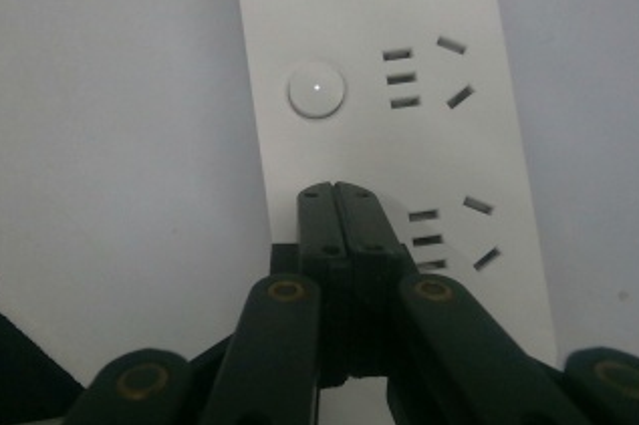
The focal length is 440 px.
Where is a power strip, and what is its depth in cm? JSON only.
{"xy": [381, 81], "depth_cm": 11.1}
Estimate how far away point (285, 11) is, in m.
0.112
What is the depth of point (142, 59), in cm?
14.5
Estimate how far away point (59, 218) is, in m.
0.141
